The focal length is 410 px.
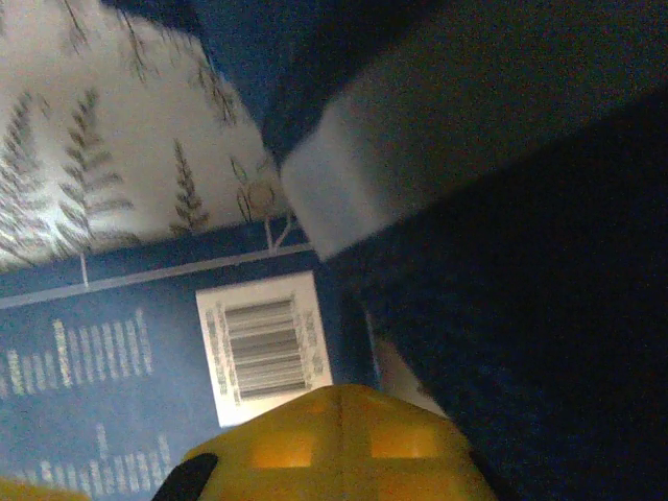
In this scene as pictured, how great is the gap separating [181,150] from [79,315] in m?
0.051

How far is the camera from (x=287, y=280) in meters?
0.100

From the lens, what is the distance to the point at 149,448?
10.4 centimetres

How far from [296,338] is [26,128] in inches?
3.83

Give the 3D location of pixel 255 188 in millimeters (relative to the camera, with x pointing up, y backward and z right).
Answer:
(16, -108, -22)

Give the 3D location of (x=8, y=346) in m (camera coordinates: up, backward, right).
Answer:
(-0.025, -0.107, -0.087)

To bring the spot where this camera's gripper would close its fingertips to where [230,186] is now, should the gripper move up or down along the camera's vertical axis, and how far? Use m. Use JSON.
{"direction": "up", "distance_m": 0.053}

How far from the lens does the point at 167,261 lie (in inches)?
4.07

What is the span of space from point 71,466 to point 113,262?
5.5 centimetres

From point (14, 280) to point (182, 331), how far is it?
0.049m

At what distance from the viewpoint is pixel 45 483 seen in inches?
4.23

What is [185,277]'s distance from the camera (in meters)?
0.103

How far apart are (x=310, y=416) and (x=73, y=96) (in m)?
0.108

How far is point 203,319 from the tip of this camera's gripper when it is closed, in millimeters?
40

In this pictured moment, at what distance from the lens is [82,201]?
11.3cm

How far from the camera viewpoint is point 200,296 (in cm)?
10.2

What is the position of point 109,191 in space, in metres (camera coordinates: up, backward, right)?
(0.016, -0.112, -0.063)

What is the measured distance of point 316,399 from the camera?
0.272ft

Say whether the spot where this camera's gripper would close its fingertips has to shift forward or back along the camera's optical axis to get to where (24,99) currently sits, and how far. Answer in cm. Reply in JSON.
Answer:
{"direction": "forward", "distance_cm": 2.1}

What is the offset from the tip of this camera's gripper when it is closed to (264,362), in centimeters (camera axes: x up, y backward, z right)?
(0.8, -0.8, -1.9)

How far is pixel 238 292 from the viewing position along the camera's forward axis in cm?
10.2

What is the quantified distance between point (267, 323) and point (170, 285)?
0.027 metres
